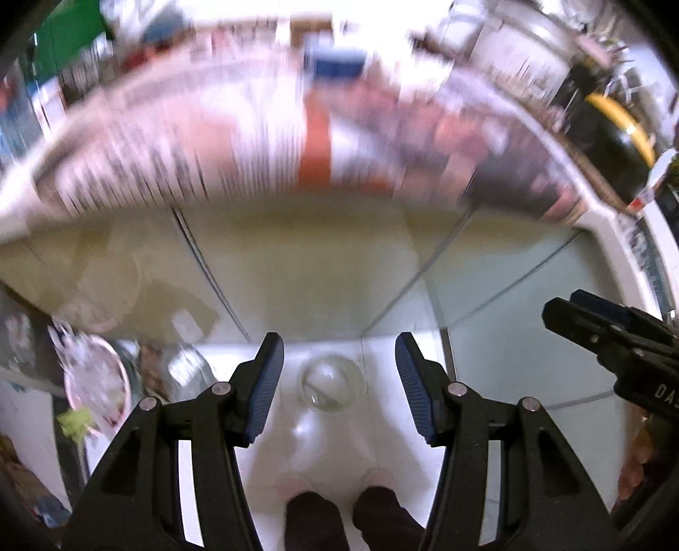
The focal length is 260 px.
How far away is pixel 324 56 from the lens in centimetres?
20.4

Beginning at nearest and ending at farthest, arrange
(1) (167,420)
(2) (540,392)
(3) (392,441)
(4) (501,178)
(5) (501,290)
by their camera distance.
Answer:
(1) (167,420) → (4) (501,178) → (2) (540,392) → (5) (501,290) → (3) (392,441)

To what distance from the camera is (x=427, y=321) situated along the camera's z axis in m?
0.78

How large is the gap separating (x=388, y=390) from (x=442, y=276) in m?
0.51

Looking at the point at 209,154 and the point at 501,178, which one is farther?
the point at 501,178

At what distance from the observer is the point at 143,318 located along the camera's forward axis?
502 millimetres

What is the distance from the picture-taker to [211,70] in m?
0.22

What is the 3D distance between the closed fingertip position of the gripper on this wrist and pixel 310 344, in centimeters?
74.0

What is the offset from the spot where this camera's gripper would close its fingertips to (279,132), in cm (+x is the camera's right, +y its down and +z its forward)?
(-4.5, -14.1, 4.1)

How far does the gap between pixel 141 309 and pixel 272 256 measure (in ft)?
1.26

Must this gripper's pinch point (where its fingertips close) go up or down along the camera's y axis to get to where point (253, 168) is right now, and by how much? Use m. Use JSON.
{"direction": "up", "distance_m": 0.118}

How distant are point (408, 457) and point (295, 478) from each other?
0.38 metres

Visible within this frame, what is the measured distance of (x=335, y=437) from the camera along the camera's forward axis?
2.324ft

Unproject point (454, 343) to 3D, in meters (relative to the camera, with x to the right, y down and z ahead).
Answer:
(0.400, 0.245, 0.831)

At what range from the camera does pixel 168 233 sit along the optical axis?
258 mm

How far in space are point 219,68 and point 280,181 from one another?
0.21 meters

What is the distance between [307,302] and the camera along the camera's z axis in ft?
1.74

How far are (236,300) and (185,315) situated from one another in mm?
159

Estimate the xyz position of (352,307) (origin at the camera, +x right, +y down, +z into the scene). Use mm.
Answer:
(26, 75, 582)

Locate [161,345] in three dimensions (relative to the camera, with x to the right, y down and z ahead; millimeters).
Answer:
(-590, 235, 690)

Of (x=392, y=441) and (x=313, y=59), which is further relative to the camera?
(x=392, y=441)

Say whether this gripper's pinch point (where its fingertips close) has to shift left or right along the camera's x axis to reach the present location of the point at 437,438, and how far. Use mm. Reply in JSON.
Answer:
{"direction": "right", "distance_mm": 30}

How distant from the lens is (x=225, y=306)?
49.4 cm

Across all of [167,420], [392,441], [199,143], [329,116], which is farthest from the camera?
[392,441]

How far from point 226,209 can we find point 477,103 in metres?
0.38

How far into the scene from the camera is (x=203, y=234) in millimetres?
275

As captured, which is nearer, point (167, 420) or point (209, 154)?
point (167, 420)
